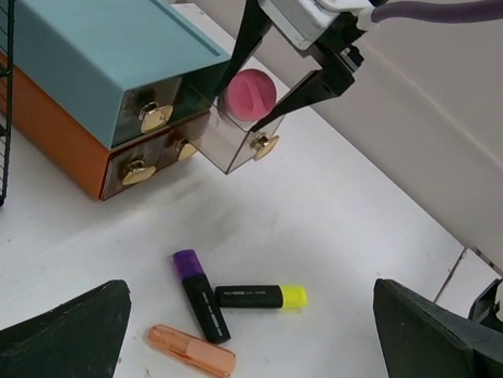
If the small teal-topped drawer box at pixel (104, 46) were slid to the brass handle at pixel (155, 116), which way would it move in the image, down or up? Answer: down
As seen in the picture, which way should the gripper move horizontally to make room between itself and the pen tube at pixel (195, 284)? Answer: right
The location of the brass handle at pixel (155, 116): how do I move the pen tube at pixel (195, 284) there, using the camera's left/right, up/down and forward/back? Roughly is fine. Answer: left: 1 in, then up: 6 in, then back: 1 in
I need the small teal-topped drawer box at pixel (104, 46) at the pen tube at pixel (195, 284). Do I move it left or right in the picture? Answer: right
